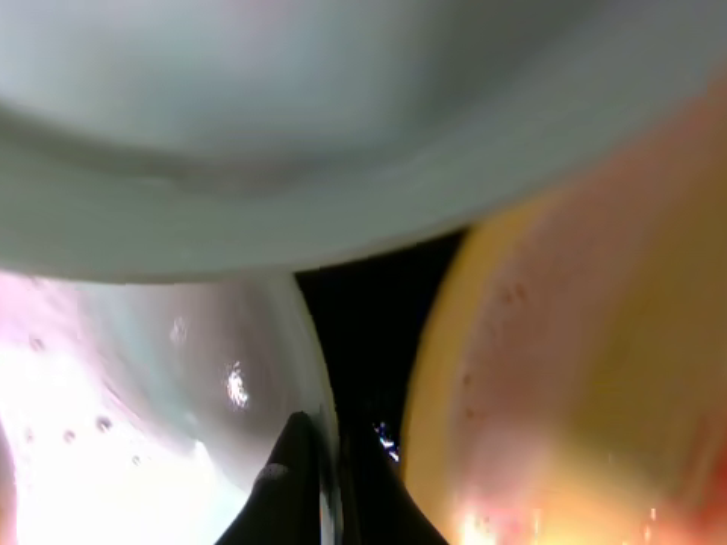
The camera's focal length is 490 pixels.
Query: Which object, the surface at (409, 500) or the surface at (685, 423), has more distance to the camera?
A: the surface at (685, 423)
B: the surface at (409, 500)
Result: A
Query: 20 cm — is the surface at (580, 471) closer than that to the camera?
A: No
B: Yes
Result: B
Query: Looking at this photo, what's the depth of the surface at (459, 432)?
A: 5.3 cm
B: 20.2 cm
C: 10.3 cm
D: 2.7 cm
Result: C
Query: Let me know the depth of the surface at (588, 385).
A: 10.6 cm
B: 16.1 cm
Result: A
